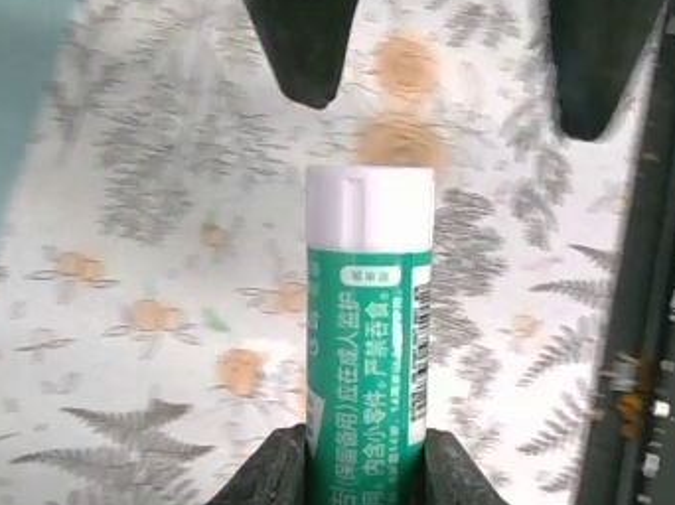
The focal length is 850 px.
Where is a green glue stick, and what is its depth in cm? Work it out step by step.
Location: (366, 373)
Edge pixels: (306, 398), (425, 398)
Size in the image = 425 - 306 = 119 px
Actual size ≈ 1.8 cm
Distance = focal length * actual size / size in the image = 850 * 1.8 / 119 = 12.9 cm
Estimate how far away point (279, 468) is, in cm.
12.0
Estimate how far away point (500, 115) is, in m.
0.39
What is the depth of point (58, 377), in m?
0.34
